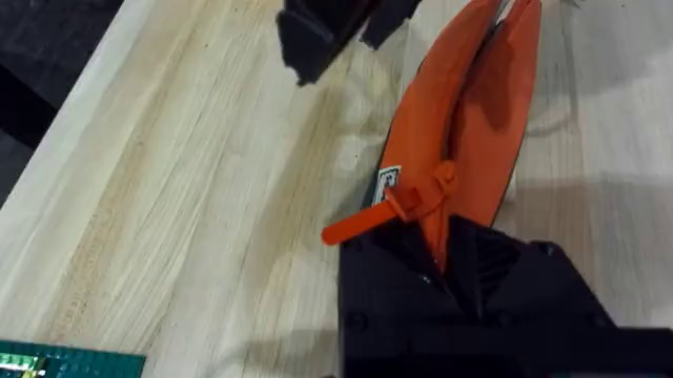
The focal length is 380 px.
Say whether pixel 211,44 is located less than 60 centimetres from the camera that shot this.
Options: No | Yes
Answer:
Yes
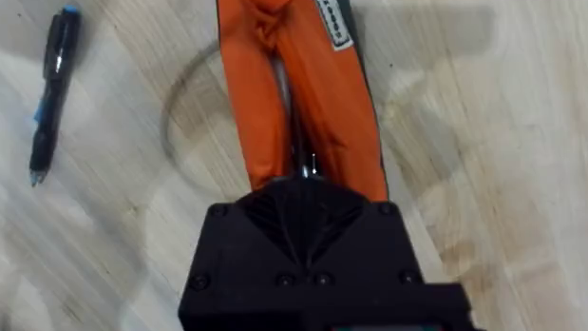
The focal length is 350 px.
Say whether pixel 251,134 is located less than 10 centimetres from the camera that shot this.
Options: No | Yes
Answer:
No
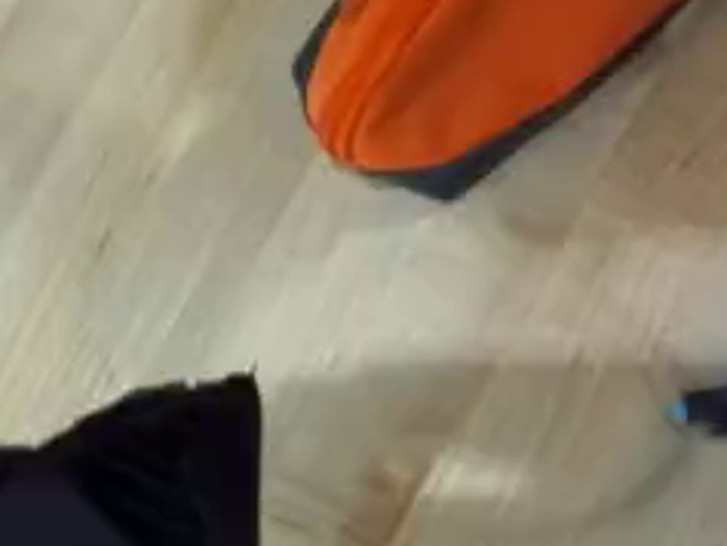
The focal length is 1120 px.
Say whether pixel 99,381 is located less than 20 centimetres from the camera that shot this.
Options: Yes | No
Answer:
No
